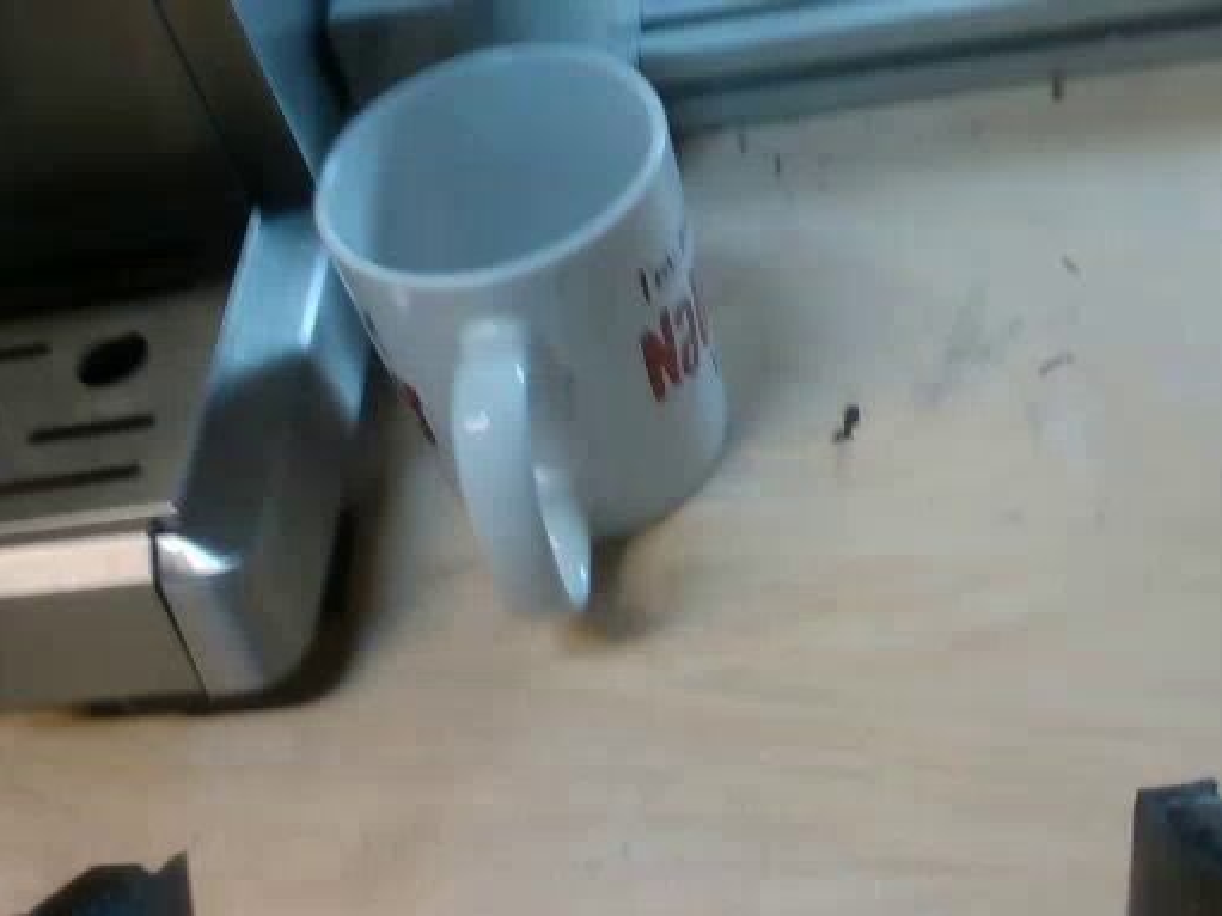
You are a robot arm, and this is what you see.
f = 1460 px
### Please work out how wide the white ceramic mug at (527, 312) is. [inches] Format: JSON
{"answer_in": 3}

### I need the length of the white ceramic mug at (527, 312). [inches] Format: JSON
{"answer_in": 5}

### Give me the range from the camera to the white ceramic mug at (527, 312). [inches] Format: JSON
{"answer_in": 12}

